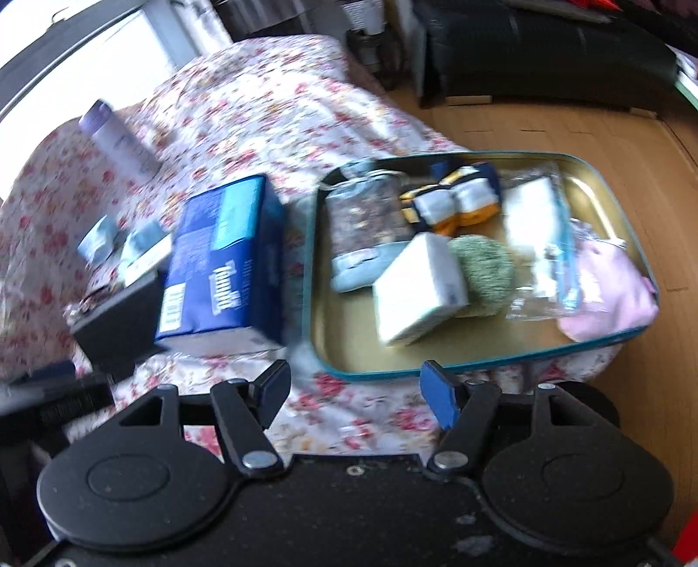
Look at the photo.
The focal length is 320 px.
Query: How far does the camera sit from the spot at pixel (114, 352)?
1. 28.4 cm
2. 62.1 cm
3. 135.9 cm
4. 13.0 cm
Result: 1
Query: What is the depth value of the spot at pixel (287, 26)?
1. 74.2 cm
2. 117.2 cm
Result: 1
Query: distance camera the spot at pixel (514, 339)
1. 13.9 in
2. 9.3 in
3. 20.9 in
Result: 2
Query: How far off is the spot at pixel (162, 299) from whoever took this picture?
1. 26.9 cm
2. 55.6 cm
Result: 1
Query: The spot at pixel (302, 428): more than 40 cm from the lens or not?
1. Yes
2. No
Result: 2
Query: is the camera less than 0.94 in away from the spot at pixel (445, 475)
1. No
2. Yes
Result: 1
